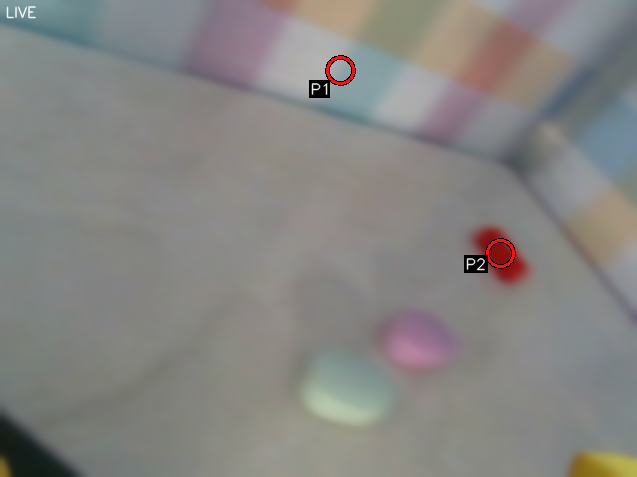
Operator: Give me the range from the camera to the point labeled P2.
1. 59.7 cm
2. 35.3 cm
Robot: 1. 59.7 cm
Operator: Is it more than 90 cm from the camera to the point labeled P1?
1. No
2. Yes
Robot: 1. No
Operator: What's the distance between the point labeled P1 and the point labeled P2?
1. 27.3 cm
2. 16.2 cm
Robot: 1. 27.3 cm
